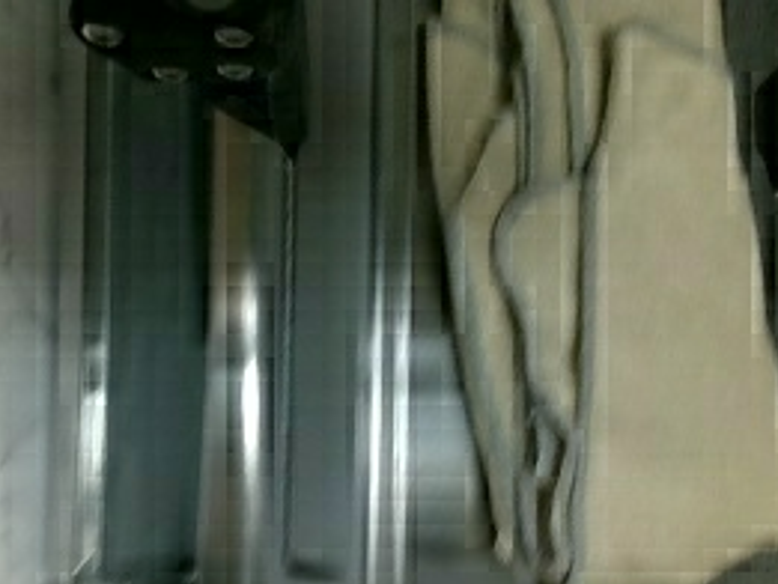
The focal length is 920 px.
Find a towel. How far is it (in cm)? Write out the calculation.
Pixel: (642, 469)
Edge pixels: (456, 319), (755, 265)
Apparent size = √((755 - 456)² + (319 - 265)²) = 304 px
Physical size ≈ 10.5 cm
Depth = focal length × physical size / apparent size = 920 × 10.5 / 304 = 31.8 cm
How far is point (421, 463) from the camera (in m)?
0.314
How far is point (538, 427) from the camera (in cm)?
30.4
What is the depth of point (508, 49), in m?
0.312
